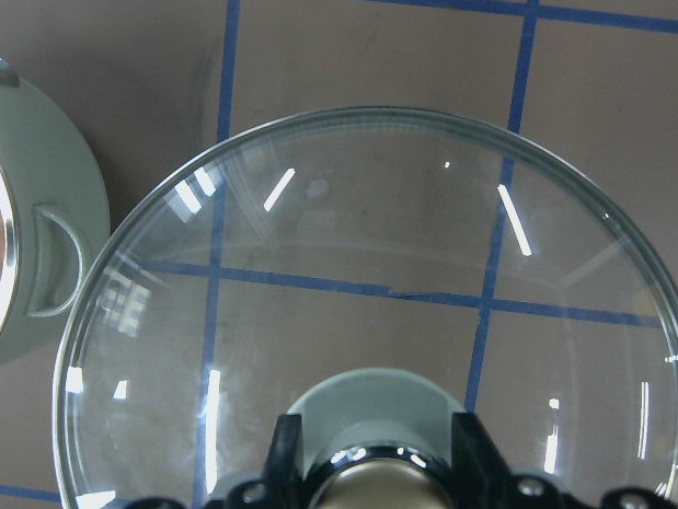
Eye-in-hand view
The camera's distance to pixel (531,94) comes out to 0.405 m.
Measured from the camera, the farther of the lid located at (369,277) and pixel (125,494) is the lid located at (369,277).
In camera coordinates, pixel (12,344) has a depth of 0.336 m.
Pixel (8,348) has a depth from the camera of 0.337 m.
The distance from the camera to pixel (538,425) is 0.447 m.
The image puts pixel (10,478) at a depth of 0.485 m.
